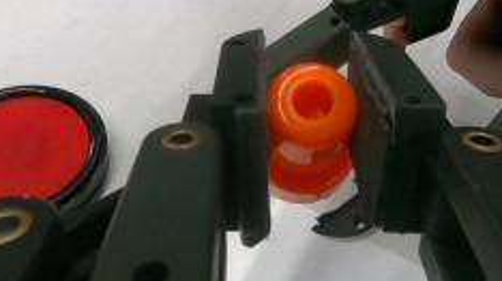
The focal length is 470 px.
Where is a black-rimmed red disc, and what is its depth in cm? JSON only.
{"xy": [18, 146], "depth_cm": 19.1}
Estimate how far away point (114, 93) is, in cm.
23.0
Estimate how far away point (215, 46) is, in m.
0.261
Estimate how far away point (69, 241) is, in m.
0.072
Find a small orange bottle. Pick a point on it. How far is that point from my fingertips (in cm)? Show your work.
Where the fingertips would meet: pixel (295, 95), depth: about 10.8 cm
Small orange bottle: pixel (309, 93), depth: about 10.5 cm
Ahead = object depth - fingertip depth = 10.5 - 10.8 = -0.3 cm
Right of the fingertips: about 0.3 cm
Down from the fingertips: about 0.0 cm
Total distance = sqrt(ahead^2 + right^2 + down^2) = sqrt((-0.3)^2 + 0.3^2 + 0.0^2) = 0.4 cm
